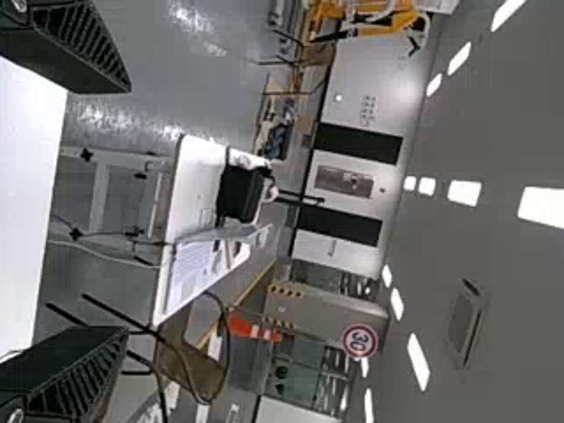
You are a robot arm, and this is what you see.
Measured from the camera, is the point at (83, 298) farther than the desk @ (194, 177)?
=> Yes
